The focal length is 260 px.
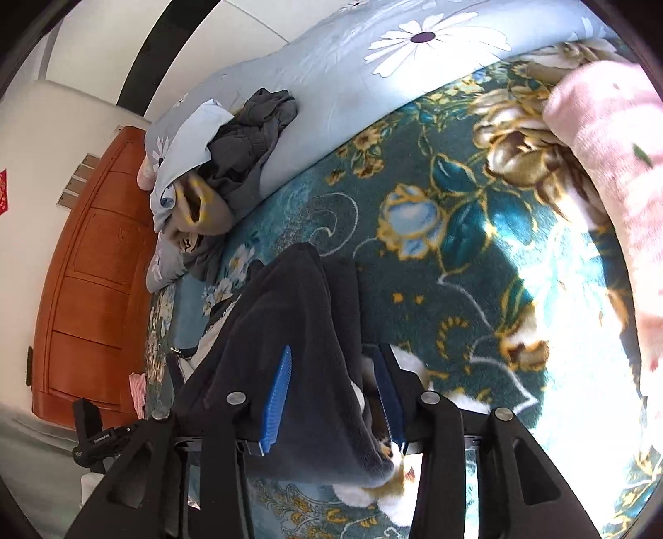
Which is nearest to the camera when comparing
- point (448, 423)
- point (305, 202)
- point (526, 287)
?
point (448, 423)

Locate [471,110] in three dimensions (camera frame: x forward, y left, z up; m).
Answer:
(0.184, -0.143, 0.177)

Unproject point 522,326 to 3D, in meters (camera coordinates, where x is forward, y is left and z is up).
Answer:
(0.131, -0.126, -0.027)

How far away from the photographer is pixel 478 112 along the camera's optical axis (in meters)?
0.18

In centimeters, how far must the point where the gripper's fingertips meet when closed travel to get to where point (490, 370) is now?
10.7

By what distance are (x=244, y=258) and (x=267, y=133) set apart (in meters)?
0.21

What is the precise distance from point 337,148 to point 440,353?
284mm

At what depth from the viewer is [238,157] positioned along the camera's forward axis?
329 millimetres

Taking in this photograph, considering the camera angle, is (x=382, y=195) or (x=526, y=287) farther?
(x=382, y=195)

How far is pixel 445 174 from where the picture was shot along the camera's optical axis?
7.71 inches

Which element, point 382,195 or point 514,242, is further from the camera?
point 382,195

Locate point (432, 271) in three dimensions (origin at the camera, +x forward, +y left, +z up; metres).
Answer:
(0.183, -0.078, 0.010)

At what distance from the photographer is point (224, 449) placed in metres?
0.05

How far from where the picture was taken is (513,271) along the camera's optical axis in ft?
0.47

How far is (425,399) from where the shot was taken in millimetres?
75

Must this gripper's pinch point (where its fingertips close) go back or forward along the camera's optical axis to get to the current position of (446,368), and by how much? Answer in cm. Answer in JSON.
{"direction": "forward", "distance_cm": 3.0}

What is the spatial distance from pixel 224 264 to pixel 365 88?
0.37 m

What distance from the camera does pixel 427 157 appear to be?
212 mm

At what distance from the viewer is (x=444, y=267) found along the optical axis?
0.585ft

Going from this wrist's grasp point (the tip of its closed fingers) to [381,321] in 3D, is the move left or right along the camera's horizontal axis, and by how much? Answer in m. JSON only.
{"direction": "right", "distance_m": 0.040}

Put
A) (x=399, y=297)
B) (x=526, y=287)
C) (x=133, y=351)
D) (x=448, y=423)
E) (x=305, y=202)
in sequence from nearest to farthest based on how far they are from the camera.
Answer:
(x=448, y=423) < (x=526, y=287) < (x=399, y=297) < (x=305, y=202) < (x=133, y=351)

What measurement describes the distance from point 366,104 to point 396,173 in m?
0.12

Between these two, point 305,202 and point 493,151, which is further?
point 305,202

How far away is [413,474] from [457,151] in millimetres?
281

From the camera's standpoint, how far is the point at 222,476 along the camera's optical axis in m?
0.04

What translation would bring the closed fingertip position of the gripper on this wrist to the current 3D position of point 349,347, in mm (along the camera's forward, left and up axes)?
(59, -13, -10)

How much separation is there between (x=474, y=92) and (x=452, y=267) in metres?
0.21
